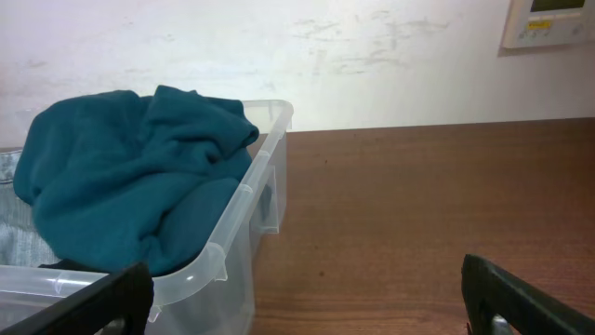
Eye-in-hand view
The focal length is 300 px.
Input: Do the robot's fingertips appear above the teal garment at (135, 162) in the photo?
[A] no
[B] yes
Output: A
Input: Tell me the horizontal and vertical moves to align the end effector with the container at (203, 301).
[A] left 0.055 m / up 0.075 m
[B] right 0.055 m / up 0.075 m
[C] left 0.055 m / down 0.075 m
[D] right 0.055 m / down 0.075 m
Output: C
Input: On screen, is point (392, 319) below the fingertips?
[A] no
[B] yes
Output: B
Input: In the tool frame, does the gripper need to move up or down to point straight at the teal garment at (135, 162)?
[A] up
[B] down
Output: B
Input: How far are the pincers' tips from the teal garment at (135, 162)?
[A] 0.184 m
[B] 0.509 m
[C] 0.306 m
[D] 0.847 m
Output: A
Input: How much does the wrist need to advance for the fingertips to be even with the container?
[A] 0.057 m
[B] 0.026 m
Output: A
